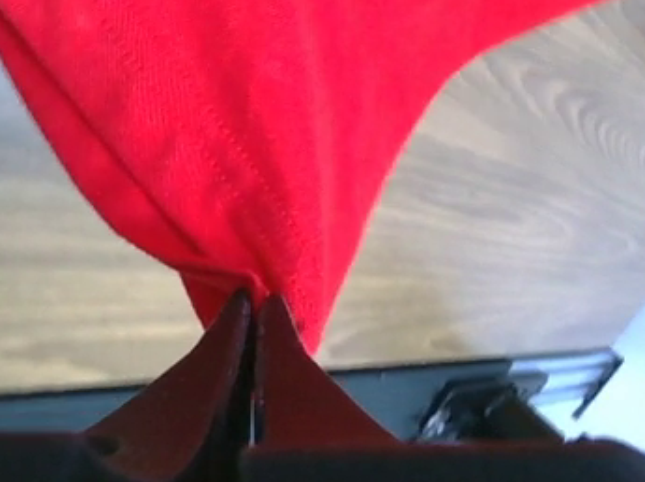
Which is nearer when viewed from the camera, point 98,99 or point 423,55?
point 98,99

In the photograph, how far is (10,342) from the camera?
243 mm

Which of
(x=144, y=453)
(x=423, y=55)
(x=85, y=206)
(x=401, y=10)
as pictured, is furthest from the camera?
(x=423, y=55)

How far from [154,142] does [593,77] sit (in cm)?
31.4

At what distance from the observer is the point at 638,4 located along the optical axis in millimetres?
384

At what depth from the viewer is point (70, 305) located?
0.819ft

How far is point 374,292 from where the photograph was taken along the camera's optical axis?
1.276 feet

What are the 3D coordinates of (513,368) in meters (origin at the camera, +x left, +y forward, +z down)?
(-0.161, 0.632, 0.108)

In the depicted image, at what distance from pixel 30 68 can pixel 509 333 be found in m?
0.48

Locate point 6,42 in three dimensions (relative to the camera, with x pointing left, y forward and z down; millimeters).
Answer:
(69, 155, -44)

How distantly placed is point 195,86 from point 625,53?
12.63 inches

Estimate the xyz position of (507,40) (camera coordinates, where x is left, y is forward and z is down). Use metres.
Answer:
(-0.080, 0.320, -0.088)

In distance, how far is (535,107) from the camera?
380 mm

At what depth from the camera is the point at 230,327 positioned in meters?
0.12

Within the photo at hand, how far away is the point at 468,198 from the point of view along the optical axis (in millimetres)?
393

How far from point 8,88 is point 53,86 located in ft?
0.12

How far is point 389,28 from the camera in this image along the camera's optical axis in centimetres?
25.6

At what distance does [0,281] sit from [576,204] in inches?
15.34

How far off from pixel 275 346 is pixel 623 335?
2.709 ft

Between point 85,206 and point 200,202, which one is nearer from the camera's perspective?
point 200,202

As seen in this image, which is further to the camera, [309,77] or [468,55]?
[468,55]

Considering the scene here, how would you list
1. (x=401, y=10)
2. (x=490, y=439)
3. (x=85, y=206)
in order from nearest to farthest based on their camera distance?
(x=85, y=206)
(x=401, y=10)
(x=490, y=439)

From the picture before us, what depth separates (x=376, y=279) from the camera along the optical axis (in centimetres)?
38.0
